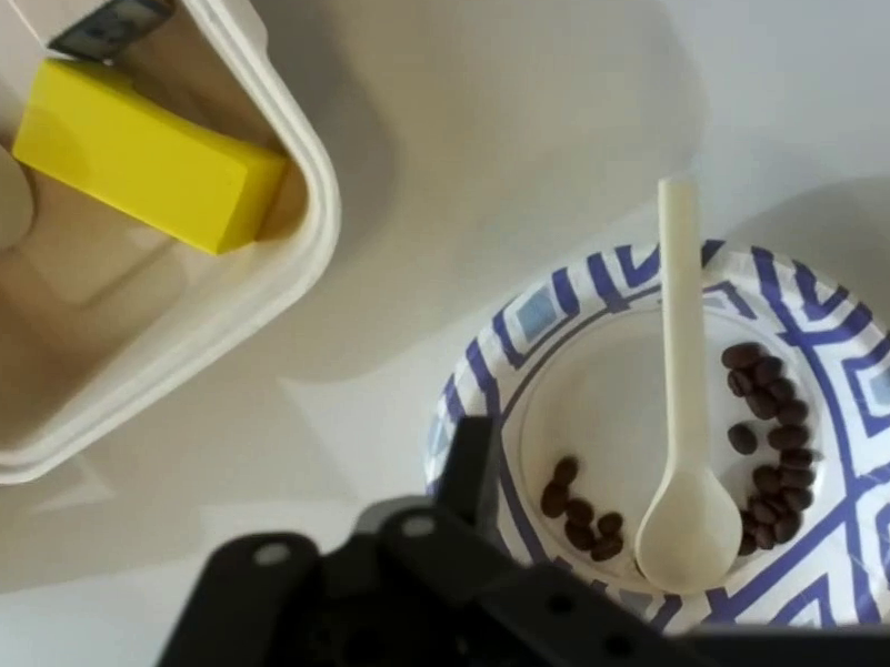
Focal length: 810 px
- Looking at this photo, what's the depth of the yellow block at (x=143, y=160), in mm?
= 224
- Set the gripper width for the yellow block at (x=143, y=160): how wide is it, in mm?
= 31
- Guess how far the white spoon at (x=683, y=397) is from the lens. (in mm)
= 241
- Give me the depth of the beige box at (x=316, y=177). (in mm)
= 218
